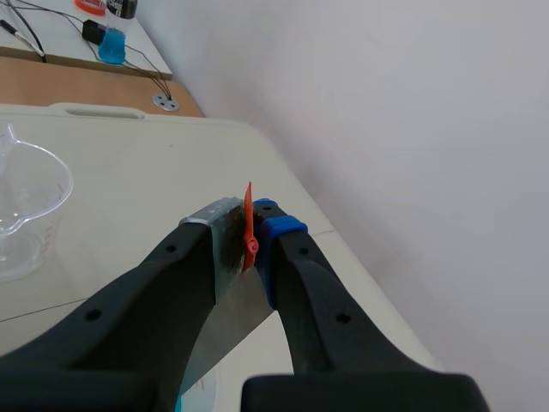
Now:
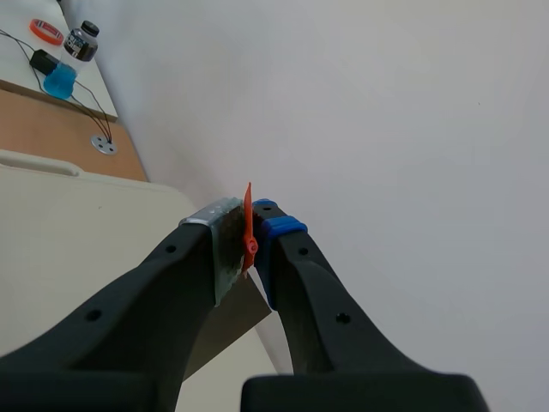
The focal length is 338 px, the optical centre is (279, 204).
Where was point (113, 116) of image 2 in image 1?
[168, 73]
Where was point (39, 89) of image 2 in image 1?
[95, 59]
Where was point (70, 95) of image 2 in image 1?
[124, 60]
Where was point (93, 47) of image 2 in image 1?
[133, 1]
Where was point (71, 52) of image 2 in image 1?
[114, 12]
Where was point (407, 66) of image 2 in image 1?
out of view
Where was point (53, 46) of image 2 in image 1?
[99, 17]
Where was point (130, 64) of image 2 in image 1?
[173, 15]
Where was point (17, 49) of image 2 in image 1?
[68, 25]
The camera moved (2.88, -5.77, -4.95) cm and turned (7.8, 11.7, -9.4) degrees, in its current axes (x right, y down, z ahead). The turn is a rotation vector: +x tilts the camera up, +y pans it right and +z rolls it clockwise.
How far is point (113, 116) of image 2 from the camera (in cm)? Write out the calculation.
In image 1: (168, 73)
Lens distortion: small
Corrected for the turn = (168, 73) rotated by (-7.8, -11.7, 9.4) degrees = (114, 92)
Shift in y = 92 − 116 = -24 px
Pixels from centre = 92 − 204 = -112 px
Depth = (focal length × move down − pixels from centre × move ahead) / shift = (338 × (-5.77) − (-112) × (-4.95)) / (-24) = (-1950.26 − 554.4) / (-24) = -2504.66 / (-24) = 104.4 cm
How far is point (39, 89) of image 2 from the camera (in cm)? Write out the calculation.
In image 1: (95, 59)
Lens distortion: too large to triangulate
Depth by eye ≈ 87.7 cm
